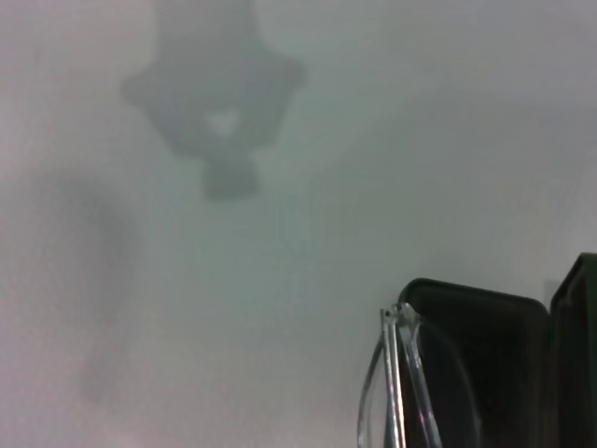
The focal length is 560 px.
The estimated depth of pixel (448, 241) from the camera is 280 millimetres.
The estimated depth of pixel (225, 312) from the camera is 256 millimetres.
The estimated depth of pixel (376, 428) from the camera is 248 millimetres.
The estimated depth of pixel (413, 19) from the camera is 325 millimetres.
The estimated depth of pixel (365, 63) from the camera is 310 millimetres.
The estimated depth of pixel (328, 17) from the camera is 319 millimetres.
